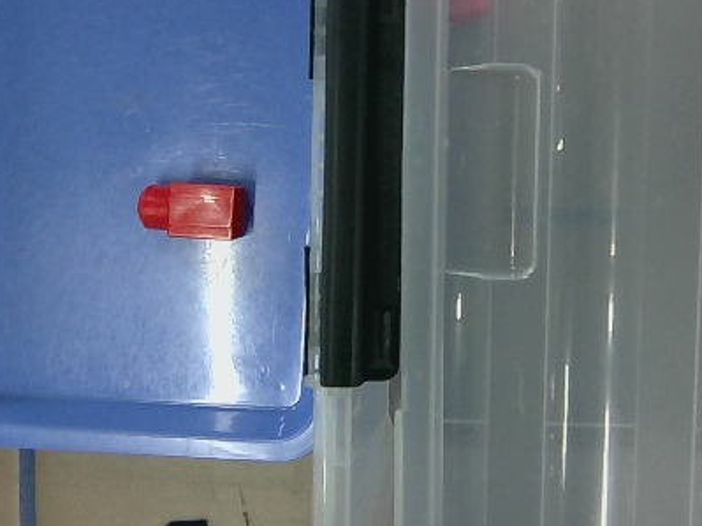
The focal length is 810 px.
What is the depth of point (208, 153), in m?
0.493
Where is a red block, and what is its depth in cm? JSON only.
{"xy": [196, 210], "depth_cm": 46.6}
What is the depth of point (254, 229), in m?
0.497
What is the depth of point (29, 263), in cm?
49.7
